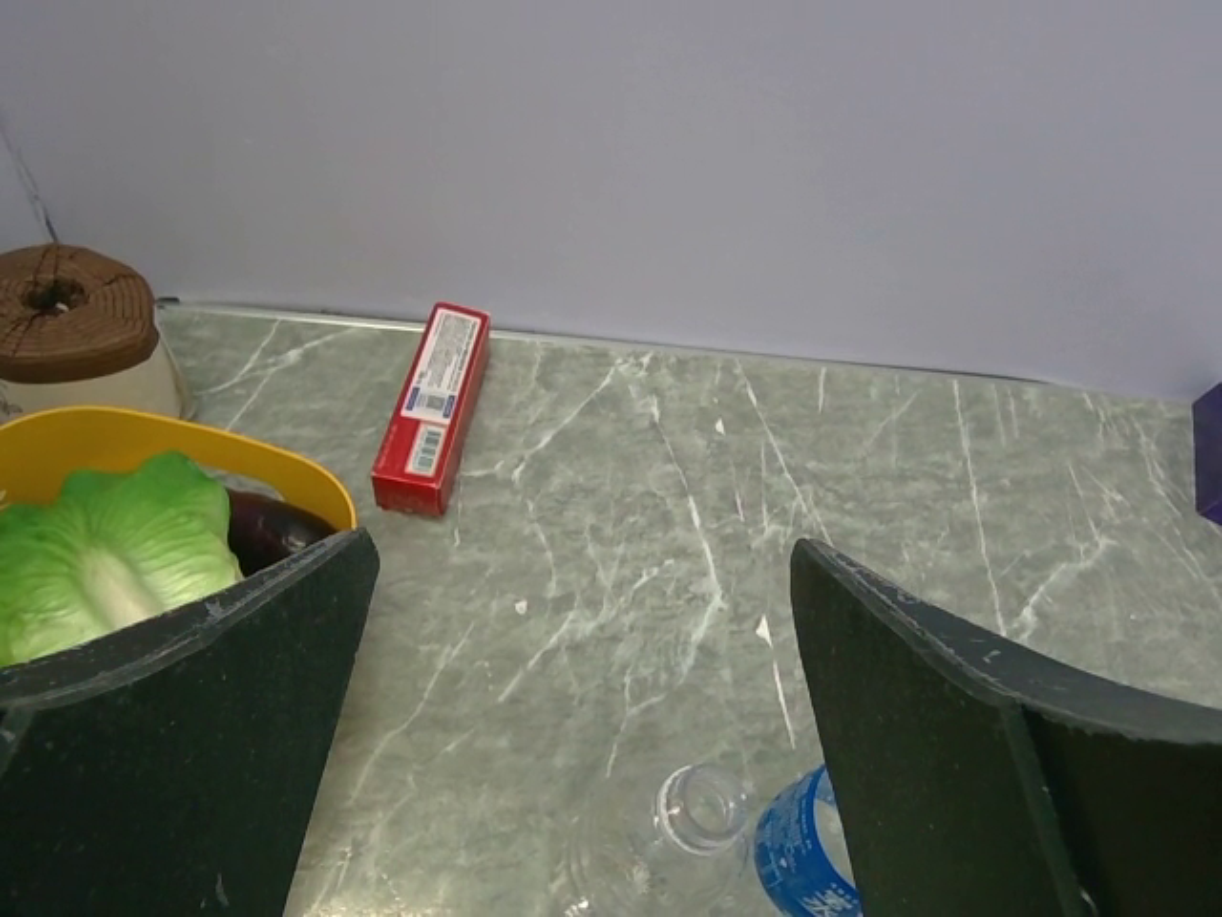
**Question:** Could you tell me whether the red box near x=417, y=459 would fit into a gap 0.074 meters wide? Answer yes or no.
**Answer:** yes

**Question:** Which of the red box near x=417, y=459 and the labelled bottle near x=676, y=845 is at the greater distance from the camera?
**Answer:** red box

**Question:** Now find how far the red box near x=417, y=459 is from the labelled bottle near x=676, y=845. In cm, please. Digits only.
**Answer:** 34.3

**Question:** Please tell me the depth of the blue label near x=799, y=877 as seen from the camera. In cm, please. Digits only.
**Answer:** 32.5

